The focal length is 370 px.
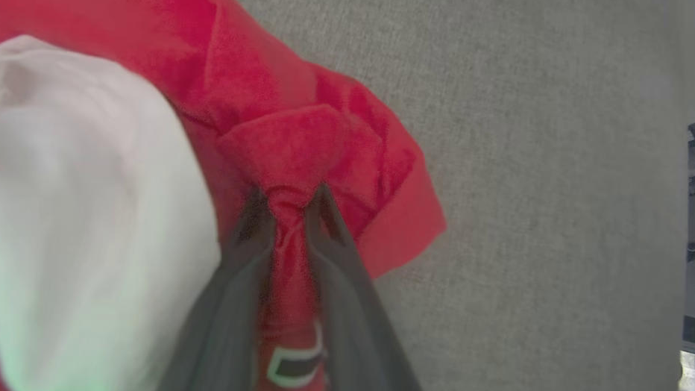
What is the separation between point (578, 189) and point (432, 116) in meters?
0.068

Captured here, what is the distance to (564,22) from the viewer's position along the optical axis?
0.564 ft

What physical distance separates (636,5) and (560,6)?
44mm

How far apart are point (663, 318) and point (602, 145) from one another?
0.238 ft

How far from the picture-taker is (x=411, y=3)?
15.5cm

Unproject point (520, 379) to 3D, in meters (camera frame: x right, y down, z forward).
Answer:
(0.060, 0.064, 0.137)

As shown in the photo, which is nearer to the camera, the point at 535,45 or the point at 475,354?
the point at 475,354

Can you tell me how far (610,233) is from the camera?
0.518 ft

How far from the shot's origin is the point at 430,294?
0.133 metres

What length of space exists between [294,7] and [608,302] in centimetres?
17.0

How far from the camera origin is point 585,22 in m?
0.175

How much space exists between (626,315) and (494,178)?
0.073 m

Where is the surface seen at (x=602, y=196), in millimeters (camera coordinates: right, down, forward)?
(104, 0, 160)

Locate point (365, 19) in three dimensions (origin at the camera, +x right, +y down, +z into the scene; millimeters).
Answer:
(8, -74, 148)

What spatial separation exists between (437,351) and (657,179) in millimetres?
125

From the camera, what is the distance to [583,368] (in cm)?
14.4

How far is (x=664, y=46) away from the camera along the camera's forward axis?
0.594 feet

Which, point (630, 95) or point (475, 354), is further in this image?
point (630, 95)

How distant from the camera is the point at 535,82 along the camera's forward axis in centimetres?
16.2

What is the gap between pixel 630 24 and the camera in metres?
0.180
